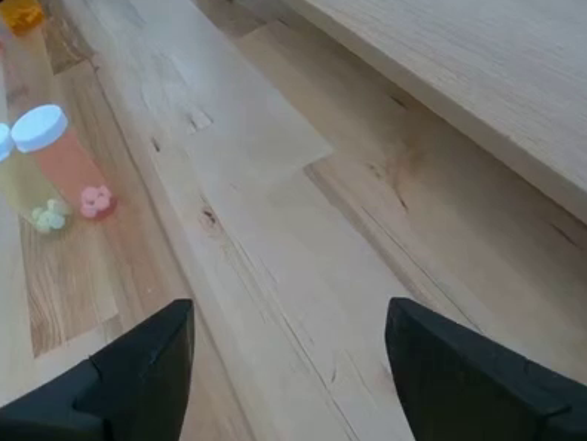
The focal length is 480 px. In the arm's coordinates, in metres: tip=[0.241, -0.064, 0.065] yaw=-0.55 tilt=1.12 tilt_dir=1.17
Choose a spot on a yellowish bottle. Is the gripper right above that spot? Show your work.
Yellowish bottle: pixel (8, 168)
Spot straight below the gripper: (345, 434)
Error right in the image ≈ -0.143 m
Error up in the image ≈ 0.125 m
Image right, in the arm's axes = (cos(yaw), sin(yaw)) = (cos(-0.55), sin(-0.55)) = (0.853, -0.523)
Image up, in the arm's axes = (-sin(yaw), cos(yaw)) = (0.523, 0.853)
Move = error right × image right + error up × image up = -0.143 × (0.853, -0.523) + 0.125 × (0.523, 0.853) = (-0.057, 0.181) m
New position = tip + move = (0.241, -0.064) + (-0.057, 0.181) = (0.184, 0.117) m
Distance to move = √((-0.057)² + 0.181²) = 0.190 m
Lined up (within 0.02 m)? 0.190 ≥ 0.02, so no
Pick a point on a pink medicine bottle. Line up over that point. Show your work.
Pink medicine bottle: pixel (43, 135)
Spot straight below the gripper: (345, 434)
Error right in the image ≈ -0.114 m
Error up in the image ≈ 0.124 m
Image right, in the arm's axes = (cos(yaw), sin(yaw)) = (cos(-0.55), sin(-0.55)) = (0.853, -0.523)
Image up, in the arm's axes = (-sin(yaw), cos(yaw)) = (0.523, 0.853)
Move = error right × image right + error up × image up = -0.114 × (0.853, -0.523) + 0.124 × (0.523, 0.853) = (-0.032, 0.165) m
New position = tip + move = (0.241, -0.064) + (-0.032, 0.165) = (0.209, 0.101) m
Distance to move = √((-0.032)² + 0.165²) = 0.168 m
Already lined up (within 0.02 m)? 0.168 ≥ 0.02, so no
